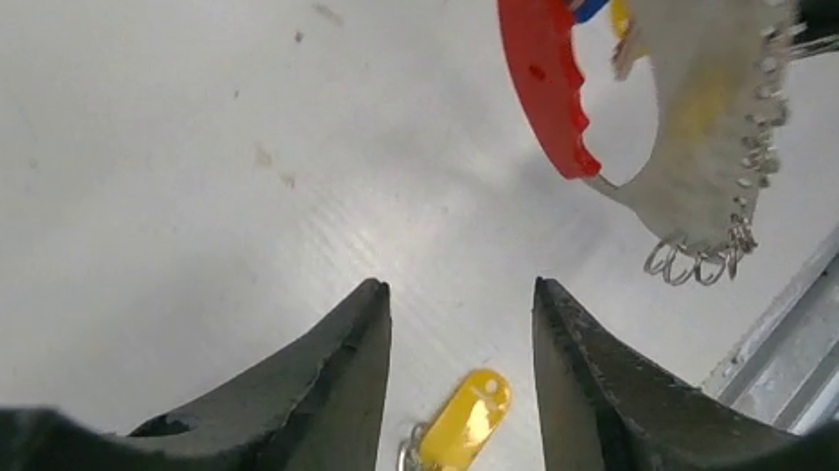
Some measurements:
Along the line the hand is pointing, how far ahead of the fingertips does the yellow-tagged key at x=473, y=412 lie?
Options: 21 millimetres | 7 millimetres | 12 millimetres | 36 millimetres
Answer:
36 millimetres
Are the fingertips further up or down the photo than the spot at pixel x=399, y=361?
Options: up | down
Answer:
up
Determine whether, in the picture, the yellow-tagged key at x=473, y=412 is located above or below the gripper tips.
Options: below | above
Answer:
below
